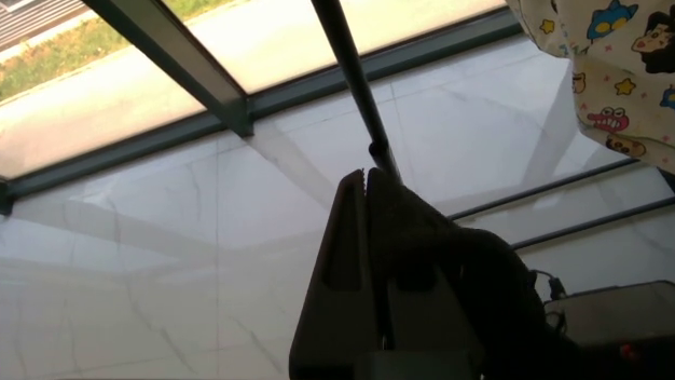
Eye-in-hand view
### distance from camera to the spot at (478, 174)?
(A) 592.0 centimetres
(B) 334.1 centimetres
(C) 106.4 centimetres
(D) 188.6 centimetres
(C) 106.4 centimetres

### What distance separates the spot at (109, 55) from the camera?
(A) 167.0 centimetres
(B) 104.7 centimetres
(B) 104.7 centimetres

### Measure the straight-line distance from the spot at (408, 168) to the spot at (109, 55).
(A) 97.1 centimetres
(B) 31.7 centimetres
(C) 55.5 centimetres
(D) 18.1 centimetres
(A) 97.1 centimetres

